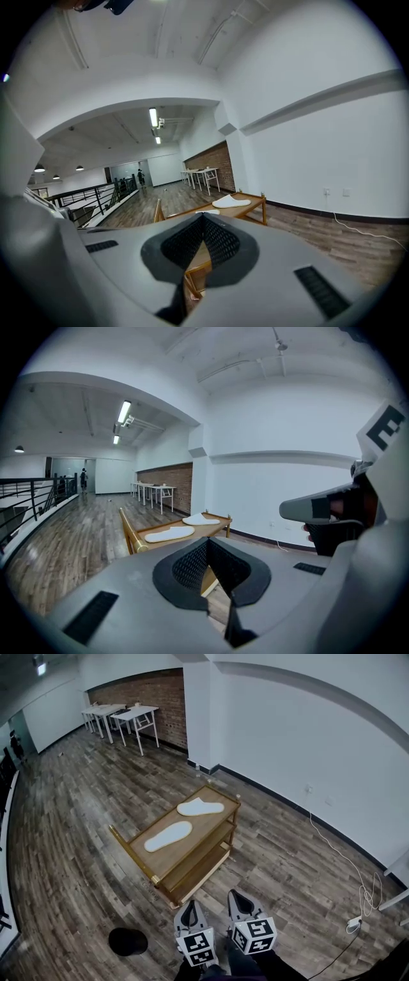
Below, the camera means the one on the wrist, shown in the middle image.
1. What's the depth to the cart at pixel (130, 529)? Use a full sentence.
In this image, the depth of the cart at pixel (130, 529) is roughly 0.25 meters.
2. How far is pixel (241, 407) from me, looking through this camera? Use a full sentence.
The camera depth at pixel (241, 407) is 1.39 meters.
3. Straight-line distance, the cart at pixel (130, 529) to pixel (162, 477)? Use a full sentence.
The distance from the cart at pixel (130, 529) to pixel (162, 477) is 3.37 meters.
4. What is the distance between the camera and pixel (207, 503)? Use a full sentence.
Seen from the camera, pixel (207, 503) lies at a depth of 1.96 meters.
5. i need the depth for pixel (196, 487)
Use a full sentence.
The depth of pixel (196, 487) is 2.05 meters.
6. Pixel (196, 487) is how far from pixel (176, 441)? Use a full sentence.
Pixel (176, 441) and pixel (196, 487) sit about 1.57 meters from each other.
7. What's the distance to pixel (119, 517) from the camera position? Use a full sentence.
Pixel (119, 517) sits 1.92 meters from the camera.
